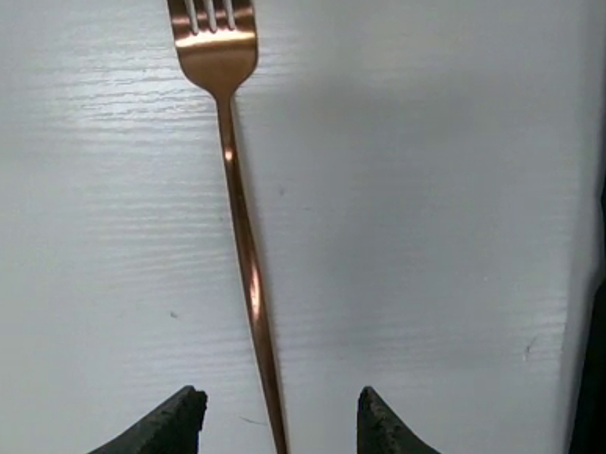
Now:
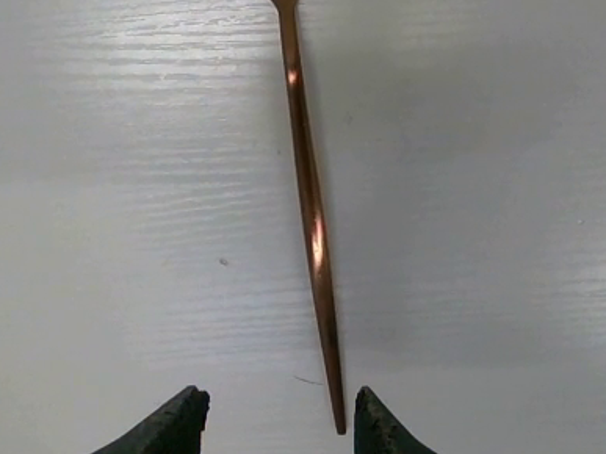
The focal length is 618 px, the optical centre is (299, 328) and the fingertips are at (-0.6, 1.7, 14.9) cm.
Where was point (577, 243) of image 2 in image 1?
[485, 297]
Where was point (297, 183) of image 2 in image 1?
[236, 246]
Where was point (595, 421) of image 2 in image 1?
out of view
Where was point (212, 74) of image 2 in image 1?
[161, 153]
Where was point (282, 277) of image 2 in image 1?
[226, 329]
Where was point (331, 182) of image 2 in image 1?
[266, 245]
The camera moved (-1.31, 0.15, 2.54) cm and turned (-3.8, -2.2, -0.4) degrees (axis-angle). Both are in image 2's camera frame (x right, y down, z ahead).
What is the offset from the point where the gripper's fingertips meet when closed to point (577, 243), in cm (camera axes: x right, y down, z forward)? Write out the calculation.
Match in image 1: (485, 297)
Lens distortion: small
With the camera's turn undone = (485, 297) rotated by (3.8, 2.2, 0.4) degrees = (513, 256)
Shift in x = 513 - 577 = -64 px
Pixels from centre = 513 - 299 = 214 px
Depth = (focal length * move right - pixels from centre * move ahead) / shift = (618 * (-1.31) - 214 * 2.54) / (-64) = (-809.58 - 543.56) / (-64) = -1353.14 / (-64) = 21.1 cm
Right of the camera = (x - centre x) * depth / focal length = (577 - 299) * 21.1 / 618 = 9.5 cm
Down from the camera = (y - centre y) * depth / focal length = (243 - 328) * 21.1 / 618 = -2.9 cm
From the fingertips = (right, down, depth) - fingertips = (9.5, -2.9, 21.1) - (-0.6, 1.7, 14.9) = (10.1, -4.6, 6.2) cm
Between the fingers? no
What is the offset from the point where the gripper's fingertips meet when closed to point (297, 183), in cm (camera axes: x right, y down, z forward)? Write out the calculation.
Match in image 1: (236, 246)
Lens distortion: small
With the camera's turn undone = (236, 246) rotated by (3.8, 2.2, 0.4) degrees = (260, 204)
Shift in x = 260 - 297 = -37 px
Pixels from centre = 260 - 299 = -39 px
Depth = (focal length * move right - pixels from centre * move ahead) / shift = (618 * (-1.31) - (-39) * 2.54) / (-37) = (-809.58 - (-99.06)) / (-37) = -710.52 / (-37) = 19.2 cm
Right of the camera = (x - centre x) * depth / focal length = (297 - 299) * 19.2 / 618 = -0.1 cm
Down from the camera = (y - centre y) * depth / focal length = (183 - 328) * 19.2 / 618 = -4.5 cm
From the fingertips = (right, down, depth) - fingertips = (-0.1, -4.5, 19.2) - (-0.6, 1.7, 14.9) = (0.5, -6.2, 4.3) cm
Between the fingers? no
